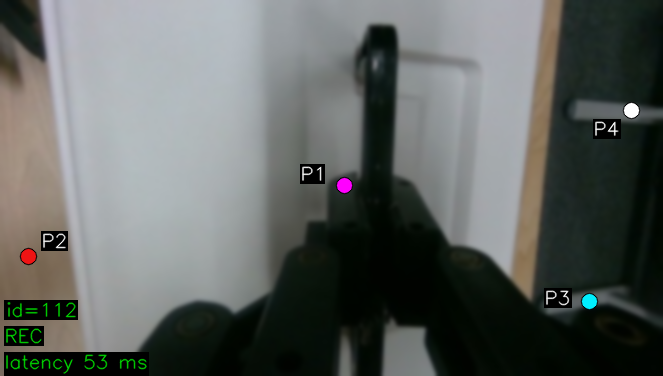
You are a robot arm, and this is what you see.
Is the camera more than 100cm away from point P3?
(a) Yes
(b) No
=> a
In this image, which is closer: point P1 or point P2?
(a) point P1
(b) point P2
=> a
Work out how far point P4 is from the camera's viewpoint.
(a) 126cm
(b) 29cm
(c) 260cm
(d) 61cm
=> a
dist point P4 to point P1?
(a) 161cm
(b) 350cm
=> a
